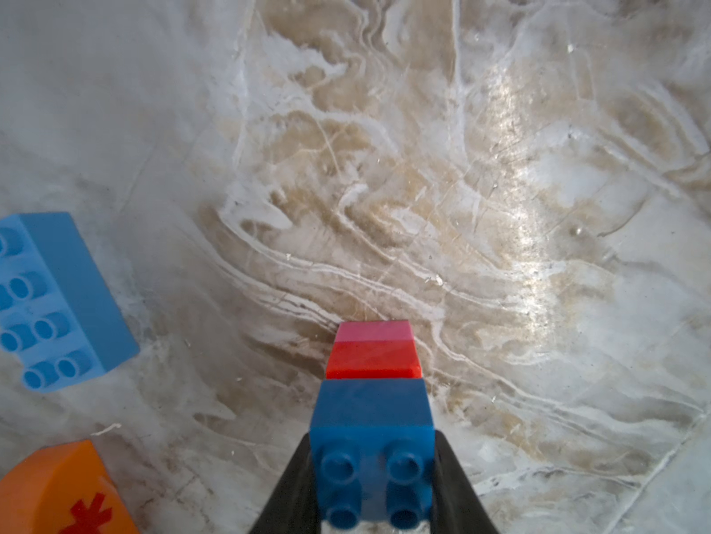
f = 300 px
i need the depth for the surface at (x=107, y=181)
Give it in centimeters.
Close to 13.2 centimetres.

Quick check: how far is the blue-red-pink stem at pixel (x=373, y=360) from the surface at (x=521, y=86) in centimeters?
They're about 10.9 centimetres apart.

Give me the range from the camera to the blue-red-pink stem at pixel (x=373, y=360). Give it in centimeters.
Roughly 9.9 centimetres from the viewpoint.

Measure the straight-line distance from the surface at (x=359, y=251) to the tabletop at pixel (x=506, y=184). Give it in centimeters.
They're about 6.5 centimetres apart.

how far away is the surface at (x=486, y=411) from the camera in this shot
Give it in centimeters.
About 13.8 centimetres from the camera.

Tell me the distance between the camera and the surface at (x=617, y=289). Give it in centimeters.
Approximately 12.1 centimetres.

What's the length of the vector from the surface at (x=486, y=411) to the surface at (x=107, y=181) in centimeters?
~19.1 centimetres

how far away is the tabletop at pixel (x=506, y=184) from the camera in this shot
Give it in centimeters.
Somewhere near 11.7 centimetres.

